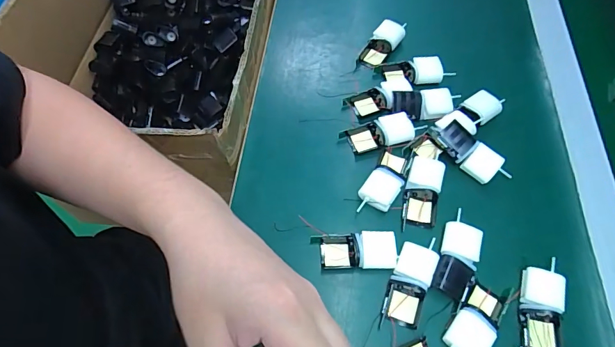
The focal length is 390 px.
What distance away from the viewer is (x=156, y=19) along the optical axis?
739 millimetres

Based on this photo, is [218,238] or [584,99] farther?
[584,99]

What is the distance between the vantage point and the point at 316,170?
1.493ft

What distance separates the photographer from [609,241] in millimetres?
427

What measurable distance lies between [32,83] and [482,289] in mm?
450

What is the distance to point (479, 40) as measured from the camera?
1.851 feet

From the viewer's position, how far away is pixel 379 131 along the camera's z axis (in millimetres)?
472

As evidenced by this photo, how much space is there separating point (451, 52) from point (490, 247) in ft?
0.901

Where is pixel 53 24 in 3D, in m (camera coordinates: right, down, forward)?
(-0.395, -0.232, 0.604)

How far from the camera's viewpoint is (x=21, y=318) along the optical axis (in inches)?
9.74

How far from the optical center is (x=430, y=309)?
380 millimetres

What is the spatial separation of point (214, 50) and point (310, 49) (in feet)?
0.897

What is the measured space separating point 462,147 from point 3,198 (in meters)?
0.430

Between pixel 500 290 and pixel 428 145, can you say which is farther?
pixel 428 145

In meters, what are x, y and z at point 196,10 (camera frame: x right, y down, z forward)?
(-0.215, -0.316, 0.753)

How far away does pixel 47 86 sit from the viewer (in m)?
0.326

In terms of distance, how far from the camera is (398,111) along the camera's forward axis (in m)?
0.487

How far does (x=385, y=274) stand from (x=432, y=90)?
24.4cm

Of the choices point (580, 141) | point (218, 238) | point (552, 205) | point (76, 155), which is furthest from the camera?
point (580, 141)

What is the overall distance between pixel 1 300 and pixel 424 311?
33.7cm

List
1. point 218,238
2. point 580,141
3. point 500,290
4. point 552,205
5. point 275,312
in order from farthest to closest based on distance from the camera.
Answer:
1. point 580,141
2. point 552,205
3. point 500,290
4. point 218,238
5. point 275,312

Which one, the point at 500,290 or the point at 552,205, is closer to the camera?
the point at 500,290

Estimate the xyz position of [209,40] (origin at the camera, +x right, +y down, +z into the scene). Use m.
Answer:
(-0.186, -0.251, 0.735)
